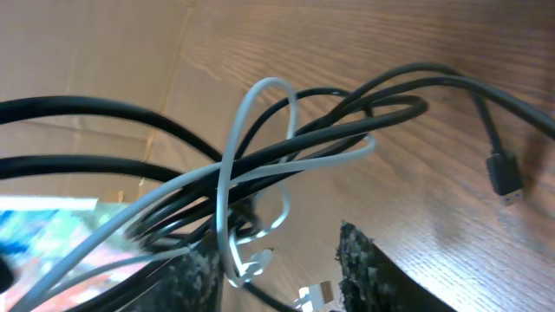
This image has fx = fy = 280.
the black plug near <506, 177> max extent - 3.5 cm
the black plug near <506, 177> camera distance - 19.0 cm
